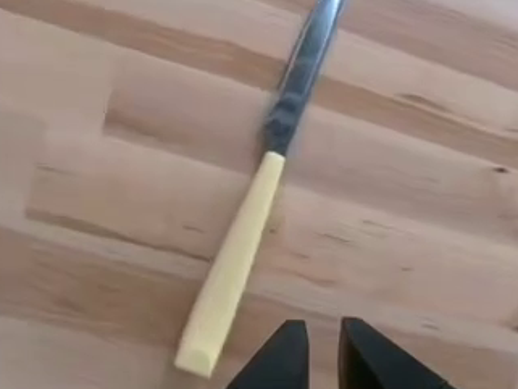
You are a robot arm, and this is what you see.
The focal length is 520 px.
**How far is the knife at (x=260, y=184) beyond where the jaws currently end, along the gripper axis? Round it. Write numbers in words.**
fifteen centimetres

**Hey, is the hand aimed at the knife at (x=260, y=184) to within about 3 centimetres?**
yes

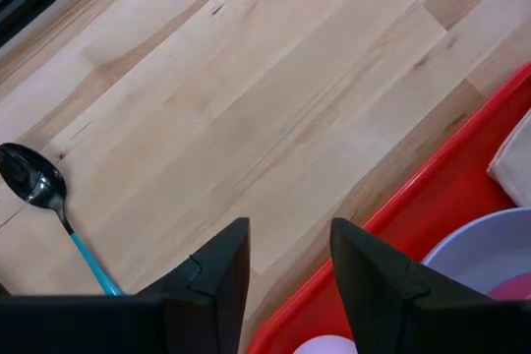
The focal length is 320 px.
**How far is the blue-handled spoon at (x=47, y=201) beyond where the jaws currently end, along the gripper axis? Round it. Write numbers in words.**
sixteen centimetres

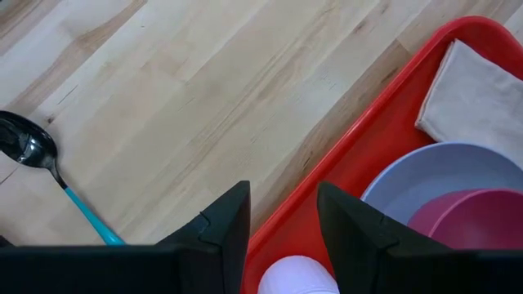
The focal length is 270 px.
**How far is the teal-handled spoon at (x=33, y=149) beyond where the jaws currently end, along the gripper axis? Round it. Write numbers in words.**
fourteen centimetres

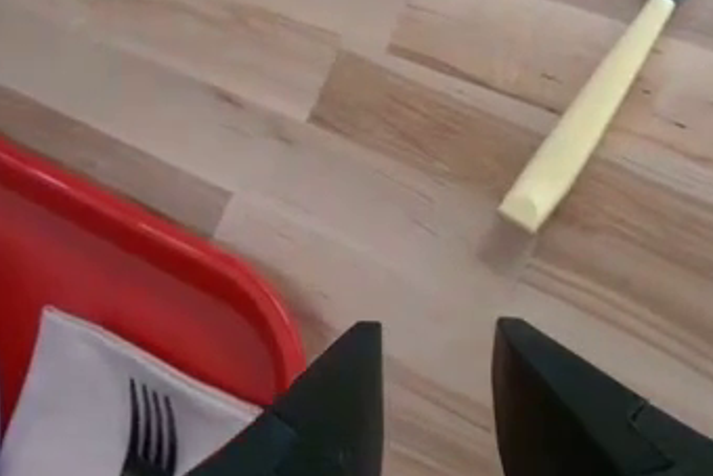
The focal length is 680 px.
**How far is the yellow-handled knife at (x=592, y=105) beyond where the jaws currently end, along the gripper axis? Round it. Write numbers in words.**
eighteen centimetres

